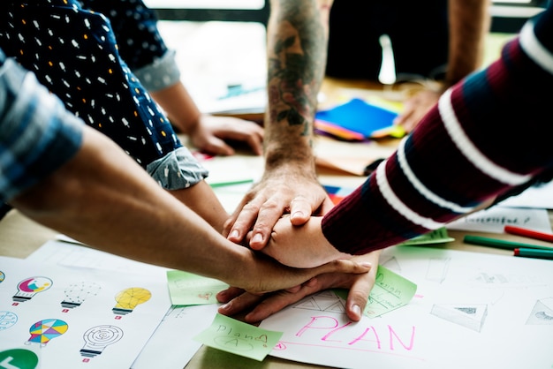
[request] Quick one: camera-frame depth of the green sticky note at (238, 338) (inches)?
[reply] It's roughly 32.3 in from the lens.
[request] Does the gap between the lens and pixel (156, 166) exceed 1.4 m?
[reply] No.
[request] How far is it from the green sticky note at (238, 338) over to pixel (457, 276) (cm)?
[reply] Approximately 27.9 cm.
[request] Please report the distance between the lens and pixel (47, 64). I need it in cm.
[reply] I'd estimate 91.9 cm.
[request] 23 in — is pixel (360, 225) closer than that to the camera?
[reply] No.
